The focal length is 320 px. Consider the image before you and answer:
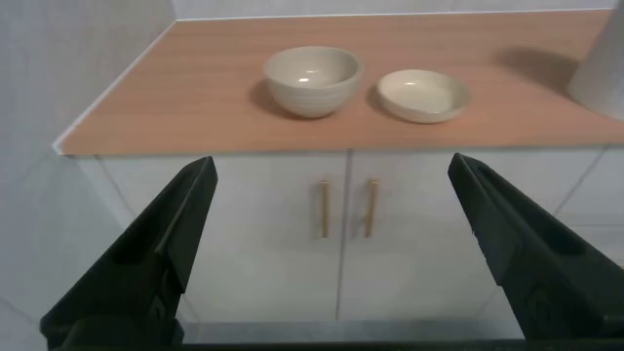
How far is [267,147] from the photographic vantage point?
437 mm

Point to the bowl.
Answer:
(312, 80)

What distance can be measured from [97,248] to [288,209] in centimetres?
32.7

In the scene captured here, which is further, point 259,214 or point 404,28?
point 404,28

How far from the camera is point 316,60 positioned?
0.511 m

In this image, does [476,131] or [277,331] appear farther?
[277,331]

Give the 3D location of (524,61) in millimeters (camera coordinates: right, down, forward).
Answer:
(438, -243, 645)

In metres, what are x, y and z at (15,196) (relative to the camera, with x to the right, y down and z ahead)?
(-0.370, 0.022, 0.381)

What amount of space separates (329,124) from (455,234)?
34.2cm

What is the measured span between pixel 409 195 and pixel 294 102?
24.7cm

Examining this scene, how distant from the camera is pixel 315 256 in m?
0.657

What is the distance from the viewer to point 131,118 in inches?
19.09

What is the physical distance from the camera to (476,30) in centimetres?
76.8

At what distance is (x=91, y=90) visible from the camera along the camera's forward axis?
19.67 inches

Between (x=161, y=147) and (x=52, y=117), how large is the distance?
0.159m

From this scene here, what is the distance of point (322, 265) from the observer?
685 millimetres

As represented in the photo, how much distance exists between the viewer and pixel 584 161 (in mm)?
479

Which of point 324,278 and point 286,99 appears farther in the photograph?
point 324,278
